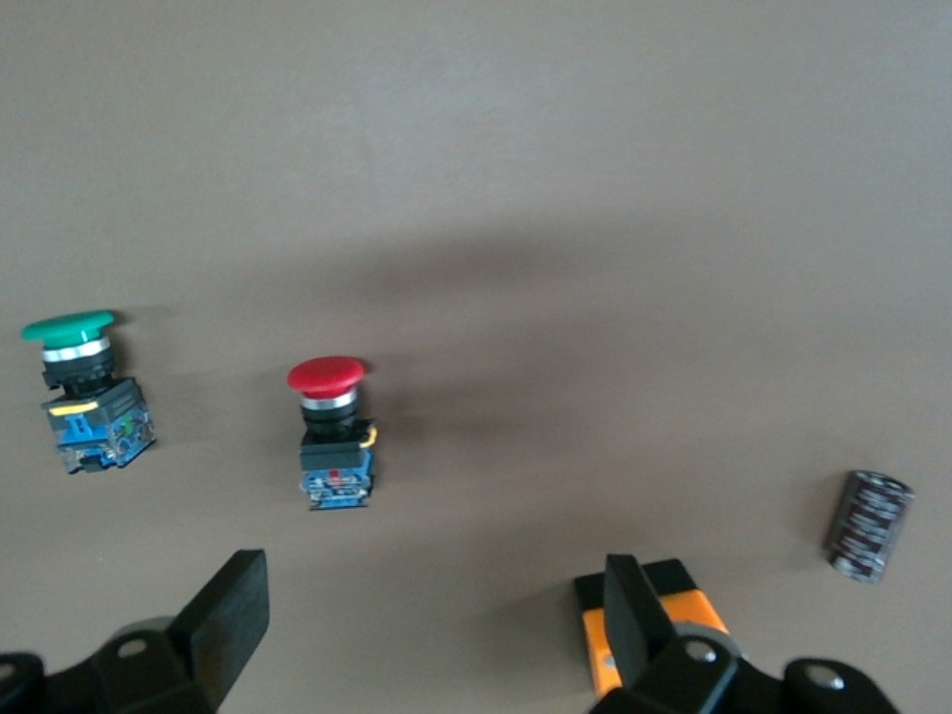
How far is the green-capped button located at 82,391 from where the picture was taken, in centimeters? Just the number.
28.4
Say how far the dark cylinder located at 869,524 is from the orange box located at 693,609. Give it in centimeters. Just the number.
12.0
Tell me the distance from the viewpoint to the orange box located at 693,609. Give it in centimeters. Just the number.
32.6
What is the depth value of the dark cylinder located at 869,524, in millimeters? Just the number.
341
